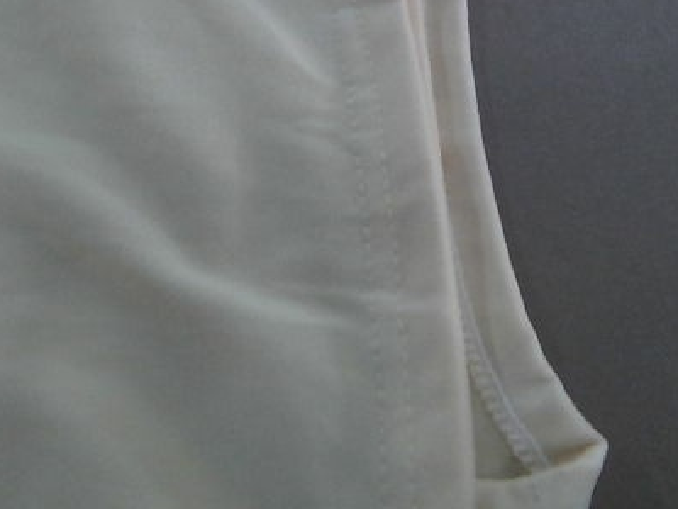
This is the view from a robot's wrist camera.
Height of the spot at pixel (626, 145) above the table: 0 mm.
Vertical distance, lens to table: 177 mm.
